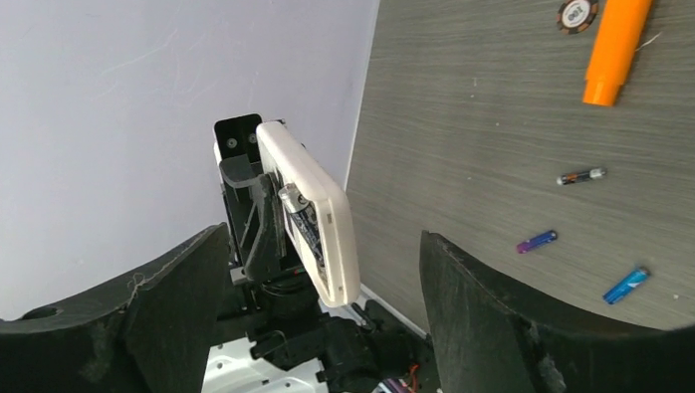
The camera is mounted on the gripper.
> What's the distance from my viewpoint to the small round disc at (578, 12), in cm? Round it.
43cm.
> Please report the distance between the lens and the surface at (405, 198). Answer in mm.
636mm.
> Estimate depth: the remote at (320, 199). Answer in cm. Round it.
16cm.
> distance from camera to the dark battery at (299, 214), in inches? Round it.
7in.
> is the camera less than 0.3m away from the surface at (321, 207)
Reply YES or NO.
YES.
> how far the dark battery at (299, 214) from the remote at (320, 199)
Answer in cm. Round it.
2cm.
